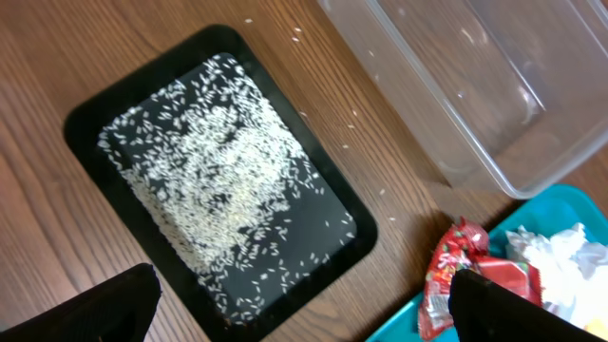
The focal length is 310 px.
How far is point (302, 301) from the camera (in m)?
0.302
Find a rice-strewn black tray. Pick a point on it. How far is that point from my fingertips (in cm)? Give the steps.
Where the fingertips would meet: pixel (301, 281), depth ≈ 9.5 cm
Rice-strewn black tray: pixel (330, 240), depth ≈ 32.9 cm
Ahead = object depth − fingertip depth = 32.9 − 9.5 = 23.4 cm
Right of the fingertips ≈ 2.8 cm
Down from the fingertips ≈ 4.0 cm
Distance = √(ahead² + right² + down²) = √(23.4² + 2.8² + 4.0²) = 23.9 cm
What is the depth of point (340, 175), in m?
0.313
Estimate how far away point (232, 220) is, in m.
0.318
